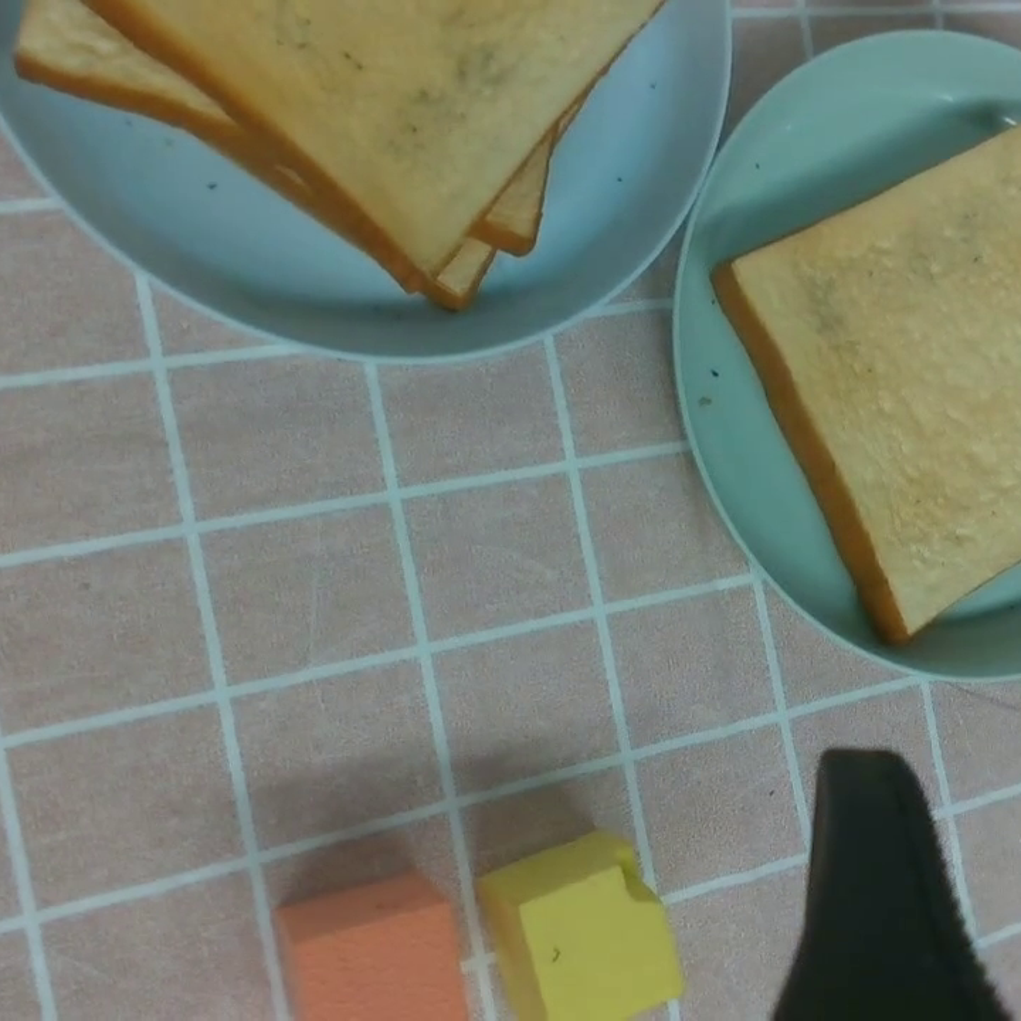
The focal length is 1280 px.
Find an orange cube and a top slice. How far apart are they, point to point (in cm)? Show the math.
Orange cube: pixel (370, 947), depth: about 29.1 cm
Top slice: pixel (925, 324), depth: about 36.2 cm
Offset across the image: about 20.8 cm
Depth offset = 36.2 - 29.1 = 7.1 cm
Total distance = sqrt(offset across the image^2 + depth offset^2) = sqrt(20.8^2 + 7.1^2) = 22.0 cm
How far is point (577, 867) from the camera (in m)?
0.322
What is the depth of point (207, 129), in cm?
28.8
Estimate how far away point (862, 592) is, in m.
0.381
